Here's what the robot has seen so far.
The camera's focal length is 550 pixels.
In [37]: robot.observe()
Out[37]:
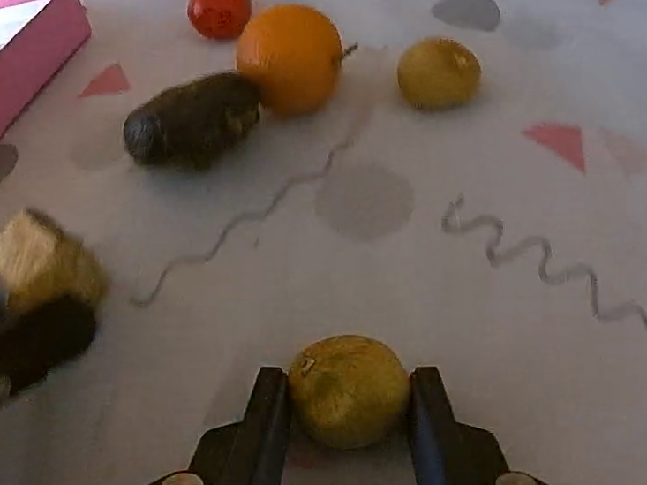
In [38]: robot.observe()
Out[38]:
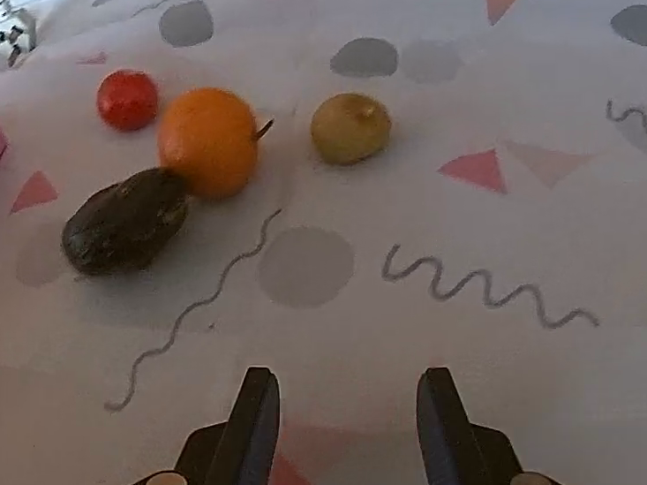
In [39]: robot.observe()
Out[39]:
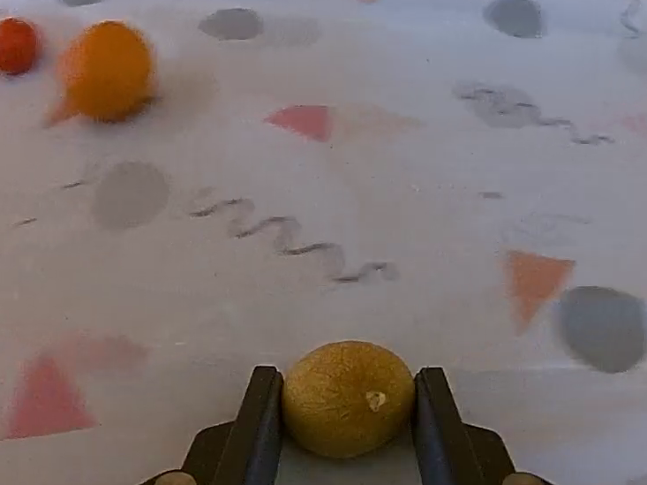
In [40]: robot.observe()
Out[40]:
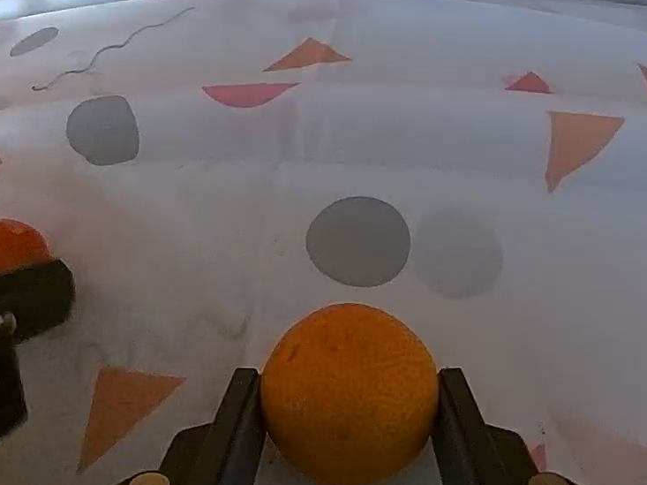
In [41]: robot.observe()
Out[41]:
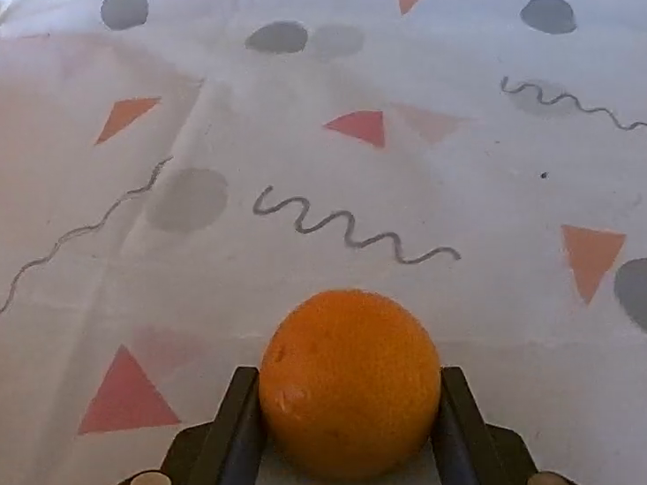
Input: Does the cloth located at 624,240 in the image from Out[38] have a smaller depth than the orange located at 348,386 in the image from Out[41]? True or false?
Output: false
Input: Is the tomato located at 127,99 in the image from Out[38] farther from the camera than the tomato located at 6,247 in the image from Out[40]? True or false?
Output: true
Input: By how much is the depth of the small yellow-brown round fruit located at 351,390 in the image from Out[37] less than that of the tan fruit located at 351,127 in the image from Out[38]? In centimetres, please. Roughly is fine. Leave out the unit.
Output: 8
